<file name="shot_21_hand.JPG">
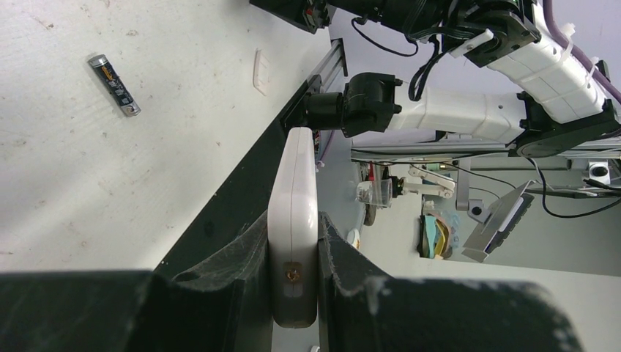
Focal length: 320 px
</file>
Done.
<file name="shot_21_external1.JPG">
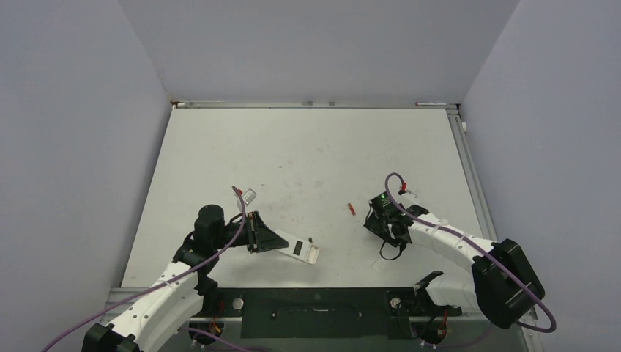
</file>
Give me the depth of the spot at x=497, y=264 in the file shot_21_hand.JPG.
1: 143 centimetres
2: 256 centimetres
2
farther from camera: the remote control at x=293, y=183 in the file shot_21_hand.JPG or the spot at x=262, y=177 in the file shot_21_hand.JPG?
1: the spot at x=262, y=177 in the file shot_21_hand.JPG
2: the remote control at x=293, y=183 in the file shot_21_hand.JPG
1
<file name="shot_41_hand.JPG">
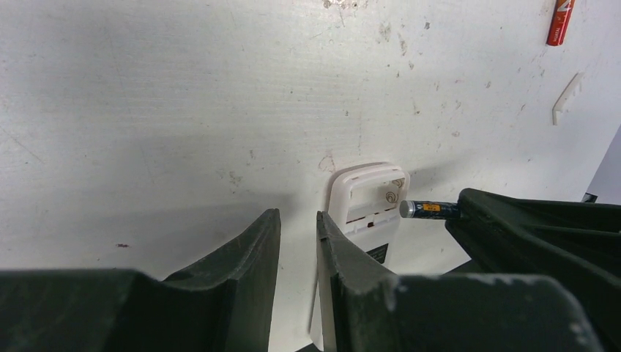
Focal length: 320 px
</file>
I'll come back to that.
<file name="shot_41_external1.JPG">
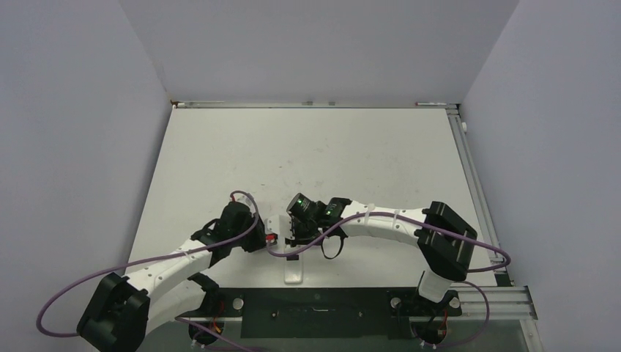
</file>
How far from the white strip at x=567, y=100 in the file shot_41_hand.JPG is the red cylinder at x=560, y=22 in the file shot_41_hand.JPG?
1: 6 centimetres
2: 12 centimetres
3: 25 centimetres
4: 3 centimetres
2
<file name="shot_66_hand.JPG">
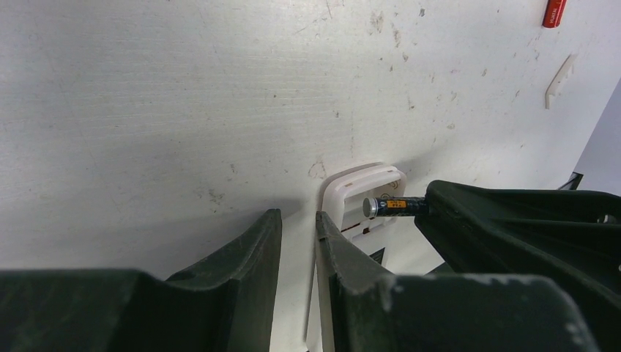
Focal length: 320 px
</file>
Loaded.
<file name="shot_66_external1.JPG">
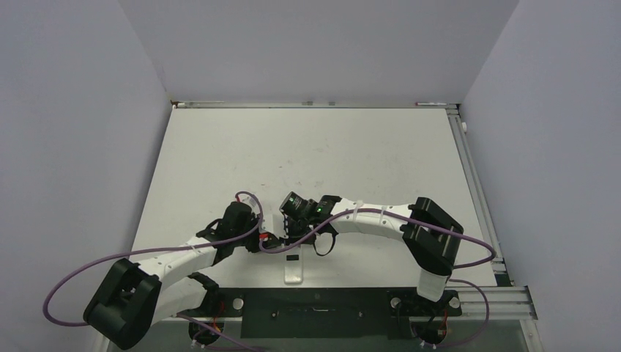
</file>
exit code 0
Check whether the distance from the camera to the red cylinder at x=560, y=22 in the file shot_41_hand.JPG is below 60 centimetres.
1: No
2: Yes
2
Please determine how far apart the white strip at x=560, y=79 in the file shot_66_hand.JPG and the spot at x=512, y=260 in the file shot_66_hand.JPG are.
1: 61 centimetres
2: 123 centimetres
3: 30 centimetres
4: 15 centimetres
3
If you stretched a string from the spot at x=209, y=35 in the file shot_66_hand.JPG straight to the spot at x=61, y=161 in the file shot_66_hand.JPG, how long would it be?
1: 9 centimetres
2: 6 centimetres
2
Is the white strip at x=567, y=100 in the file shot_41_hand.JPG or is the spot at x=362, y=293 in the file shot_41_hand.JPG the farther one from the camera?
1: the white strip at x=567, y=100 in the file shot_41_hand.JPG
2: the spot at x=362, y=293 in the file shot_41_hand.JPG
1
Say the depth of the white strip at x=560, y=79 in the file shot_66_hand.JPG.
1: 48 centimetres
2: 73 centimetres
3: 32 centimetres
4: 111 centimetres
3
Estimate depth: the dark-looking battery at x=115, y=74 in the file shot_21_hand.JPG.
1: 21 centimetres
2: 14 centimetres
1
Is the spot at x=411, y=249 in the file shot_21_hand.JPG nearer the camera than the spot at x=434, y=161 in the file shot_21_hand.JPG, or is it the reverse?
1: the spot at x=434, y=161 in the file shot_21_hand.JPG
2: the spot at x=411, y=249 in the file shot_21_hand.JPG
1
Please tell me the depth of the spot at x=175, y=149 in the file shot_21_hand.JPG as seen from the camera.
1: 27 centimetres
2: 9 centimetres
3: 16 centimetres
1
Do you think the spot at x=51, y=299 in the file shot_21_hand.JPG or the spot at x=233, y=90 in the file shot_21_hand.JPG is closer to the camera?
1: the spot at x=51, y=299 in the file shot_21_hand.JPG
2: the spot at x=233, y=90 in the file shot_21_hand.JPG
1
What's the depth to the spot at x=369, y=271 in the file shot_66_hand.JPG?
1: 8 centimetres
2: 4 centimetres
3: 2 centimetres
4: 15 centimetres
1
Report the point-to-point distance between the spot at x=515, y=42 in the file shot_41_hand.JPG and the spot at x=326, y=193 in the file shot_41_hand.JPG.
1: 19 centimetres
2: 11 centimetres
1
